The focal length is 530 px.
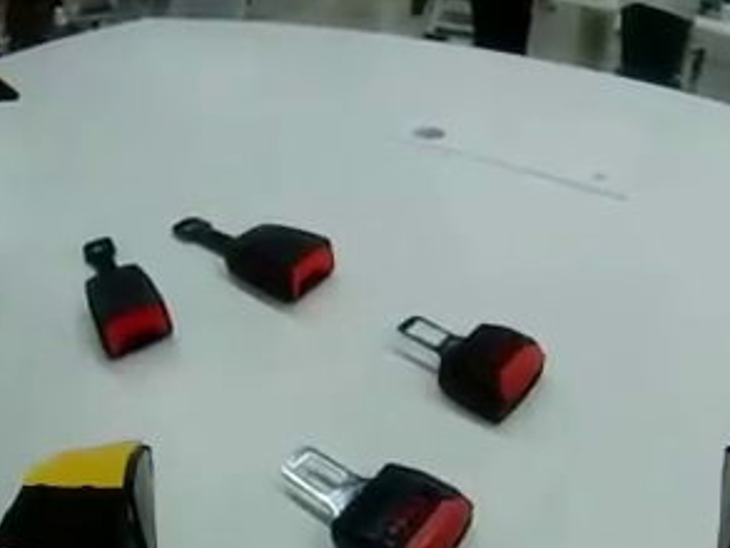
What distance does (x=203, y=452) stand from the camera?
0.263 m

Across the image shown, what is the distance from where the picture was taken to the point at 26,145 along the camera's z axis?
67.1cm

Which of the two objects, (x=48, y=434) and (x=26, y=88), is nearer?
(x=48, y=434)

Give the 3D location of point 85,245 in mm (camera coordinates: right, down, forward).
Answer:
(-253, -21, 428)

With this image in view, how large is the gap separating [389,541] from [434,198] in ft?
1.192

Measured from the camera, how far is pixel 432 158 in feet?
1.925

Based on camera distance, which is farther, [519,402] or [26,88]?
[26,88]

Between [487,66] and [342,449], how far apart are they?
0.958 m

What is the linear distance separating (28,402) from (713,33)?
319.7cm

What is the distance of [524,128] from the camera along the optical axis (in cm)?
67.8

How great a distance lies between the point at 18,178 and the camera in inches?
22.45

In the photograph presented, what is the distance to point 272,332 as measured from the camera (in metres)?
0.344

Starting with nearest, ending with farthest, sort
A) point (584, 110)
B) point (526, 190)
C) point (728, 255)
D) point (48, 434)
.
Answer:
point (48, 434) < point (728, 255) < point (526, 190) < point (584, 110)

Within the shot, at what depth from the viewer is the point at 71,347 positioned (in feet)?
1.067

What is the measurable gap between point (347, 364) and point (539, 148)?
43.0 cm

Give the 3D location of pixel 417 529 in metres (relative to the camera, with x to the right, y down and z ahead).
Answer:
(0.019, 0.106, 0.199)

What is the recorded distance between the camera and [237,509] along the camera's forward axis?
0.769 ft

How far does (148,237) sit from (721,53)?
3.084 metres

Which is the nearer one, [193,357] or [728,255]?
[193,357]

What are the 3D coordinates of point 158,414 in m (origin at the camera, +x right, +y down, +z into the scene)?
(-0.121, 0.083, 0.283)

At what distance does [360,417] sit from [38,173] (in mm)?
552

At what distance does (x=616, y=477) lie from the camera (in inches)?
9.41

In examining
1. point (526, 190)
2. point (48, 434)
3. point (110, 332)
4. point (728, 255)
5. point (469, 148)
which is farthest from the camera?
point (469, 148)
